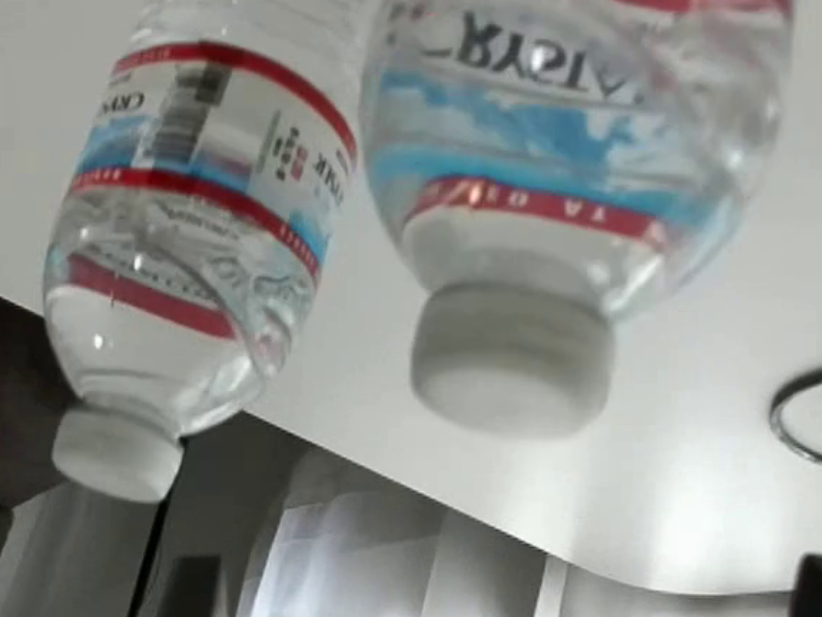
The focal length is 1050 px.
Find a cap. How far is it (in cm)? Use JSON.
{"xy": [118, 454], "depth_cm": 23.6}
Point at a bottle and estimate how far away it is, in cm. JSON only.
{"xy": [219, 149], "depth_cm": 23.3}
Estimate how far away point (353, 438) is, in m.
0.724
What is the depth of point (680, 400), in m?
0.548
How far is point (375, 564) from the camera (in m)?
1.219
